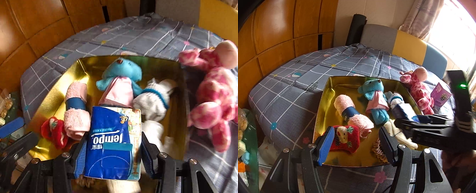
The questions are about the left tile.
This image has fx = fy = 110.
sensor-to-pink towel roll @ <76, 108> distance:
18.9 centimeters
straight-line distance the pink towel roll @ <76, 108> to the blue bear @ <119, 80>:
9.5 centimeters
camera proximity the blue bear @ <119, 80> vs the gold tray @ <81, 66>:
The blue bear
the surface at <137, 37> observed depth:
42.6 centimeters
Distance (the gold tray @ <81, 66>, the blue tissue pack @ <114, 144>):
27.7 centimeters
